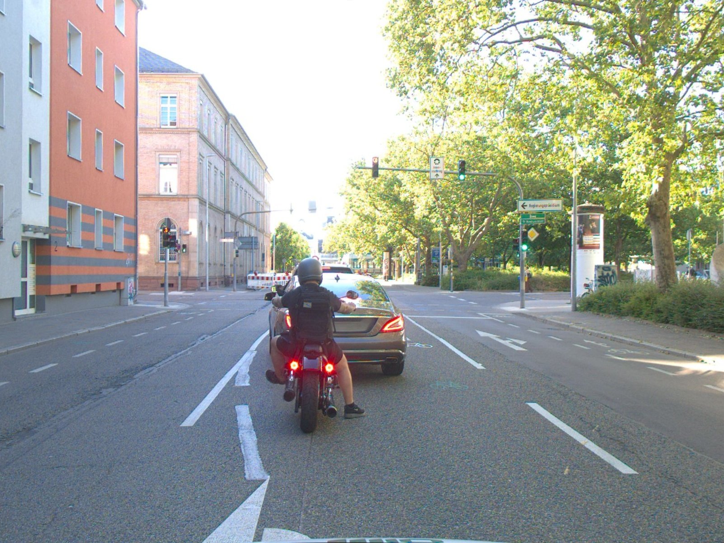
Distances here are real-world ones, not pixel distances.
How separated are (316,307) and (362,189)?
68.5 meters

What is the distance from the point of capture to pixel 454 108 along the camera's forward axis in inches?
934

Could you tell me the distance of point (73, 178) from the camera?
23436mm

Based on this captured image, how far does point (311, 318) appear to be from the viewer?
278 inches

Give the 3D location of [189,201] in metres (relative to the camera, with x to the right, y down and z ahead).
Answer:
(-11.35, -4.43, 47.90)

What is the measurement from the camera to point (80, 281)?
24012 millimetres

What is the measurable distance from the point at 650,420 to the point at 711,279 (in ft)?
41.1

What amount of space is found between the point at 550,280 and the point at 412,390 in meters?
44.9

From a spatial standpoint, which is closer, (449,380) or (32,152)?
(449,380)

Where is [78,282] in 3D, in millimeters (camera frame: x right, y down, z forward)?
(-9353, 327, 23867)

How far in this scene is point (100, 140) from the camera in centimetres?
2647

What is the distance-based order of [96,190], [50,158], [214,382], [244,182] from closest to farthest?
[214,382] < [50,158] < [96,190] < [244,182]

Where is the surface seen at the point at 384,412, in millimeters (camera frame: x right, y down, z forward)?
(240, 1457, 7938)

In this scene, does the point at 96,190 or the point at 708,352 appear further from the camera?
the point at 96,190

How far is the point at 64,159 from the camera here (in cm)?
2264

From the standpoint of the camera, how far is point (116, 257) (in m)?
28.1

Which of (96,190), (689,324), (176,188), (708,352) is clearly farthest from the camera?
(176,188)

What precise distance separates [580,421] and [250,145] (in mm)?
69019

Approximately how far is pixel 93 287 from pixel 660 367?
64.2 feet

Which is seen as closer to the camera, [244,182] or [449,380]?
[449,380]

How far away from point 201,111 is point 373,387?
42.7 meters

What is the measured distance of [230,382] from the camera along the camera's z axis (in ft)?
32.9

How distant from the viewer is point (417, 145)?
175 feet
